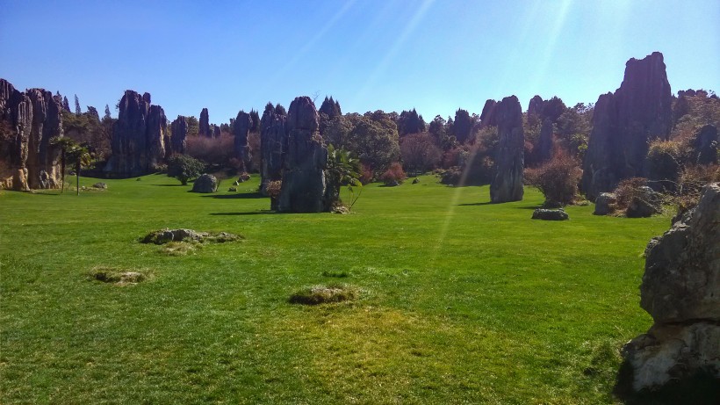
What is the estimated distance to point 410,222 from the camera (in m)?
35.2

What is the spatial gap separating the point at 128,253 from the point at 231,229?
8691 millimetres

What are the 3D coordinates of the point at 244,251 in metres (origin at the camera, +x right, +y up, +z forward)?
(-5.09, -2.17, 22.19)

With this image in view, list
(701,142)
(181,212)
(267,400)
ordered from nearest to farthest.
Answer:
(267,400) < (181,212) < (701,142)

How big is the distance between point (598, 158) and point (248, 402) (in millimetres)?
65781

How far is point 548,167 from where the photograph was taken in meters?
56.5

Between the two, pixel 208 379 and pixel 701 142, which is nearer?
pixel 208 379

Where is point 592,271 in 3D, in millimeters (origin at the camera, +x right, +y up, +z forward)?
(8433, -2519, 18266)

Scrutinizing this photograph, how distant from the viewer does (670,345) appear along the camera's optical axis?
8.64 meters

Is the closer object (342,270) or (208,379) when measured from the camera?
(208,379)

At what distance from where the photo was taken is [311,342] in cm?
1110

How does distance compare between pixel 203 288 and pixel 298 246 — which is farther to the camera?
pixel 298 246

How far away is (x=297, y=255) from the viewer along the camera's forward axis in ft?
70.6

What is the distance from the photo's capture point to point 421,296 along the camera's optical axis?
14.8 metres

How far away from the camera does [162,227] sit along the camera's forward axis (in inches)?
1145

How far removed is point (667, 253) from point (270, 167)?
73.3 m

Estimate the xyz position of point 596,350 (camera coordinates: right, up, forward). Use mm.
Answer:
(4866, -3051, 10344)

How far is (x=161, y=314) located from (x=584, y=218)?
114 feet

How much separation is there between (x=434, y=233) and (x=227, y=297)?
16933mm

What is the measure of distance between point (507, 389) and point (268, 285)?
9.05 metres

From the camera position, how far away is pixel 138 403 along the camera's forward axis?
8367 millimetres

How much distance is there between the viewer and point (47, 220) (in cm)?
3172

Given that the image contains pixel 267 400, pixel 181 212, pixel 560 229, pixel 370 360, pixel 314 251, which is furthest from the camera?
pixel 181 212
